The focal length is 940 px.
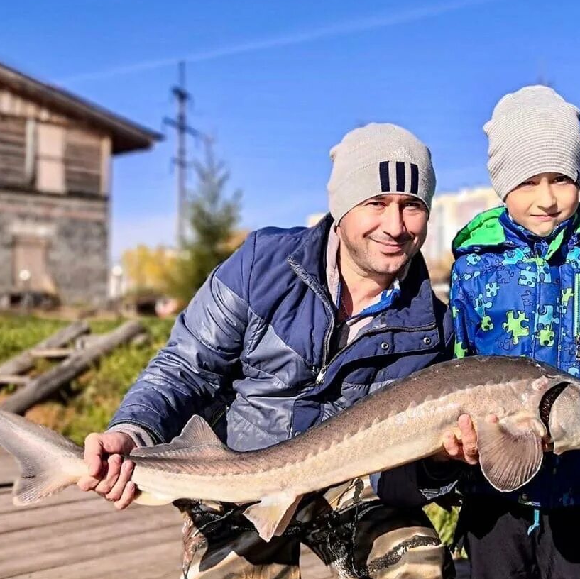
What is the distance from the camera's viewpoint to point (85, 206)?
2522 centimetres

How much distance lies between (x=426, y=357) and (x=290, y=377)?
0.46 m

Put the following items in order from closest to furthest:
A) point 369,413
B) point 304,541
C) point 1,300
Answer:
point 369,413 < point 304,541 < point 1,300

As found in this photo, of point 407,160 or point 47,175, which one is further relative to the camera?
point 47,175

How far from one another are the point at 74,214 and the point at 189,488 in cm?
2304

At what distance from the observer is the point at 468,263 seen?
3.13 m

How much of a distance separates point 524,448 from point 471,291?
0.69 metres

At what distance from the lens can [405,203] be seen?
10.1 ft

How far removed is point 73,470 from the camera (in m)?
2.73

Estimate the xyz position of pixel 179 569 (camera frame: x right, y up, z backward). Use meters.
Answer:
(-0.55, -1.41, -4.77)

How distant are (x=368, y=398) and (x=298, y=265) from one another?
630mm

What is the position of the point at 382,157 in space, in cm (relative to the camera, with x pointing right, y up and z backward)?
(31, 44, -306)

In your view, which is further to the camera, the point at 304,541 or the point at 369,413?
the point at 304,541

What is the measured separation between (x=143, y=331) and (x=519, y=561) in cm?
726

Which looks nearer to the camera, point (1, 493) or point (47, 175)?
point (1, 493)

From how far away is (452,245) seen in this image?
131 inches

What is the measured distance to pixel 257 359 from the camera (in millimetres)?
3164

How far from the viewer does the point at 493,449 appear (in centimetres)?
254

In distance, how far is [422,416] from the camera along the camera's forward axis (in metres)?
2.63

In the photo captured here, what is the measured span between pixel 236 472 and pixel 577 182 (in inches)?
56.4

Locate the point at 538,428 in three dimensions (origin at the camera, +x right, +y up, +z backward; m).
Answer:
(0.68, -0.38, -2.56)

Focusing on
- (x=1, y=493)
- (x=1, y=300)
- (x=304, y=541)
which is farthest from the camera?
(x=1, y=300)

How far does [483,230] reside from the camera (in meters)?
3.17
